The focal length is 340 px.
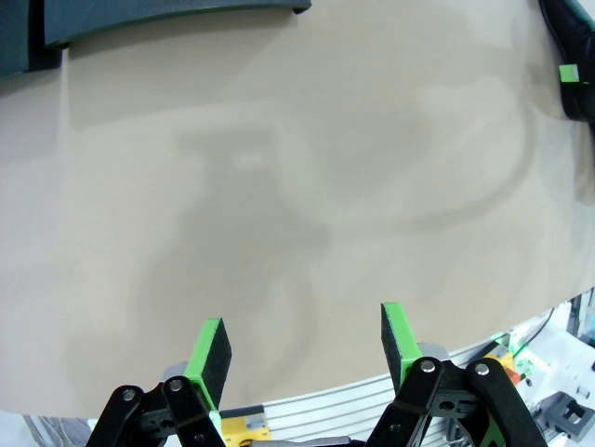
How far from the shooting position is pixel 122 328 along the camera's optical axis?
0.294 m

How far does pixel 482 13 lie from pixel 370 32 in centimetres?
17.4

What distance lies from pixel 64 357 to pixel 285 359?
0.807 feet

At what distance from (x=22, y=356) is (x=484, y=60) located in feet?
2.104

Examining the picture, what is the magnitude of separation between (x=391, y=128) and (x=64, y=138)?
315 millimetres

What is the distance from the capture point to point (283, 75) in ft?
0.932

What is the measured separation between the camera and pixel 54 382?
0.935ft

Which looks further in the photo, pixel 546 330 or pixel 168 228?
pixel 546 330

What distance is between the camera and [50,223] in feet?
0.853

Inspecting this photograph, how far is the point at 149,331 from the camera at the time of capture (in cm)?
30.1

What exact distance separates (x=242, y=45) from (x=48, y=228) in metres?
0.250

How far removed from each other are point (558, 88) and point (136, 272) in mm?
593

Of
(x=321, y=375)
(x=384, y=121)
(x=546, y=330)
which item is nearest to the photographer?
(x=384, y=121)

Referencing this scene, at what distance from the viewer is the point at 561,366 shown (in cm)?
49.5

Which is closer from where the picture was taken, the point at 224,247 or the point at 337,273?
the point at 224,247

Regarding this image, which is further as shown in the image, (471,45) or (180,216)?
(471,45)

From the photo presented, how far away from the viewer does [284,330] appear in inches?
13.04

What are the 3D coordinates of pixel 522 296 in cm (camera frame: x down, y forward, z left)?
(9.7, 40.6, -32.1)

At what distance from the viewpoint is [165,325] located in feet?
0.996

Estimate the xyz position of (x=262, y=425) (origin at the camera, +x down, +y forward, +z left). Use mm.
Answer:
(300, 456, 56)

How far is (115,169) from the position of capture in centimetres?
26.7

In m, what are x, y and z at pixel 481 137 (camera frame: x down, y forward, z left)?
(-0.106, 0.341, -0.210)

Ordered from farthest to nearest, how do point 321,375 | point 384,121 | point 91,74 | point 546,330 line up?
point 546,330 → point 321,375 → point 384,121 → point 91,74
